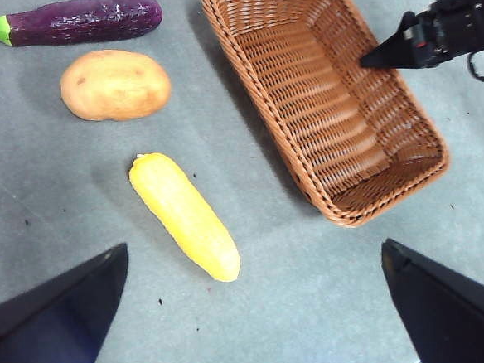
In standard image coordinates, is the x value of the bumpy yellow vegetable located at (x=159, y=180) less than half the image width?
Yes.
For the quickest grab of the potato located at (x=120, y=85), should the gripper parked at the left or right edge of the picture be used?
Left.
If a gradient fades the image to black at its bottom edge, which of the bumpy yellow vegetable located at (x=159, y=180) or the purple eggplant located at (x=123, y=15) would be dimmed more?
The bumpy yellow vegetable.
